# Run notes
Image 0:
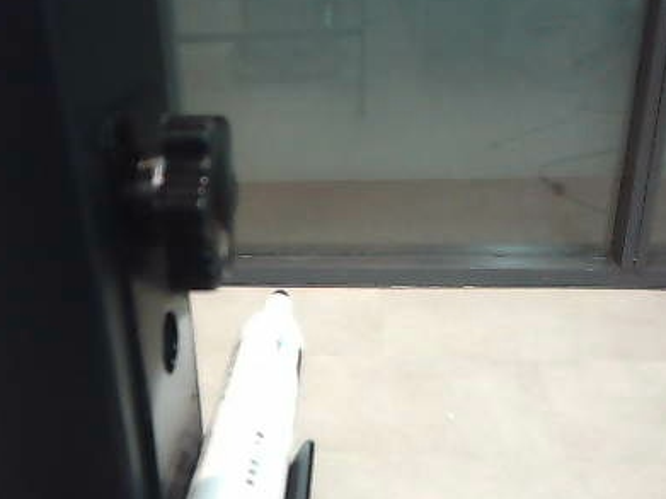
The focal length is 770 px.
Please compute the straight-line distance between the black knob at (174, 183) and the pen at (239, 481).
about 5 centimetres
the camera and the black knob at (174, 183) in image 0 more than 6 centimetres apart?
yes
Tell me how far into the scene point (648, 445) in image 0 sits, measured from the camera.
about 142 centimetres
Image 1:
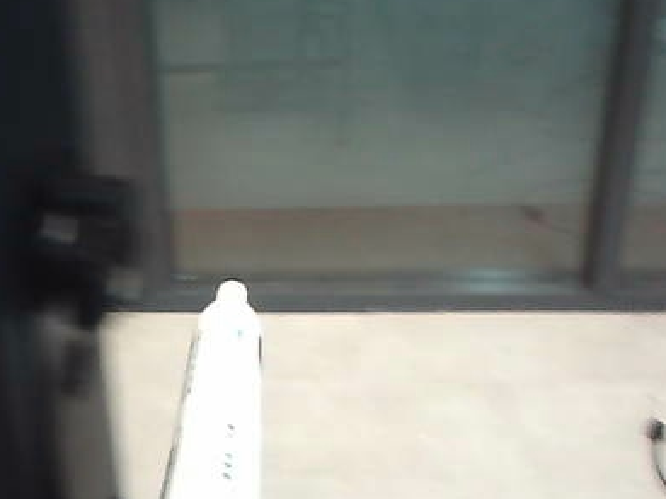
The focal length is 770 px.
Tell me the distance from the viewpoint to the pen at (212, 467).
about 11 centimetres
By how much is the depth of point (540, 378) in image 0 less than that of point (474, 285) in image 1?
30 centimetres
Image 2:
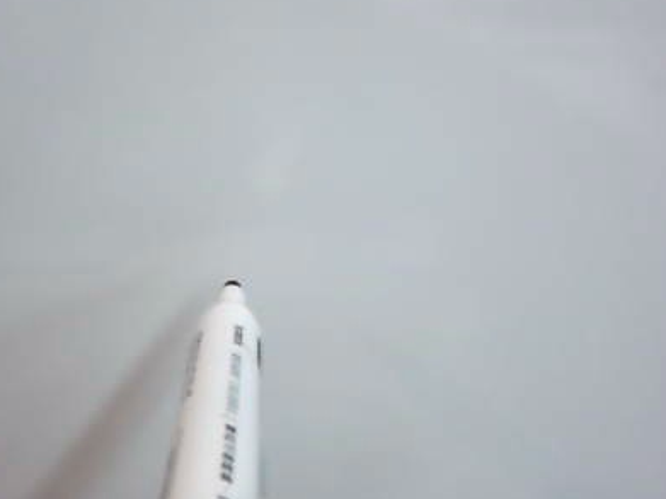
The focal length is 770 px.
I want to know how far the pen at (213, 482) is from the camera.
about 11 centimetres
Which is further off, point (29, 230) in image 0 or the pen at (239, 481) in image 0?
the pen at (239, 481) in image 0
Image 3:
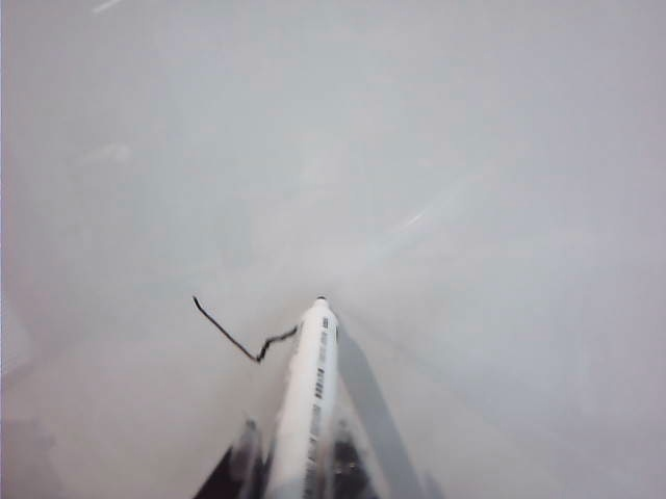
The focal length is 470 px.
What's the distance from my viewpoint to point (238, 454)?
about 9 centimetres
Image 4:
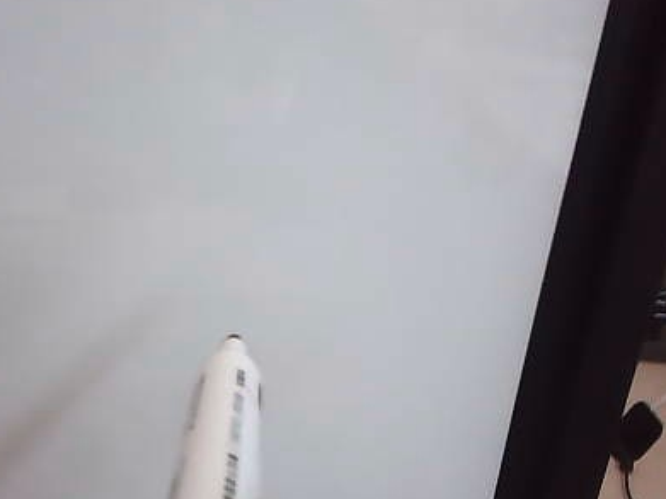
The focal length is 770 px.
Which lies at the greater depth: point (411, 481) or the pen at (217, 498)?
point (411, 481)
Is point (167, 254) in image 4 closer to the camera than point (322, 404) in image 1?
yes
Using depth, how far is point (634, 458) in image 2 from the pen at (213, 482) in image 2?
about 17 centimetres
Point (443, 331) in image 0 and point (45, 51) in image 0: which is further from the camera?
point (443, 331) in image 0
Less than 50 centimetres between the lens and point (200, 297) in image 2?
yes
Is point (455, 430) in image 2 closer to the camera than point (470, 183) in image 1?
yes
